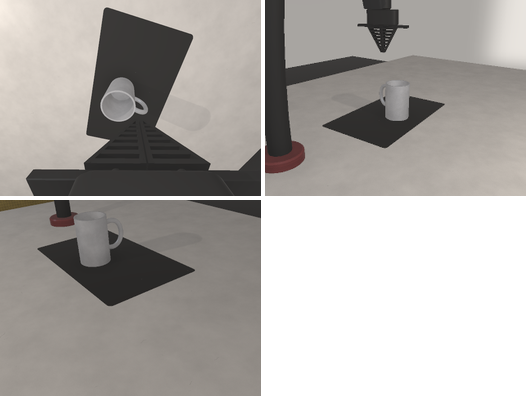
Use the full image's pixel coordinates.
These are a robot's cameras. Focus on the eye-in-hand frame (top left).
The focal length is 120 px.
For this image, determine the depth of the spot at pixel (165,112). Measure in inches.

13.2 in.

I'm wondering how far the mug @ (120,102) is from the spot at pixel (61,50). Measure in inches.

7.3 in.

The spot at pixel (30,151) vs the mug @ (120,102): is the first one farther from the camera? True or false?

True.

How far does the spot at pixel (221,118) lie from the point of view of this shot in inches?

13.4 in.

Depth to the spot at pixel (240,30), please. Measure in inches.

9.9 in.

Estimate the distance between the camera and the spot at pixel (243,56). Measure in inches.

10.7 in.

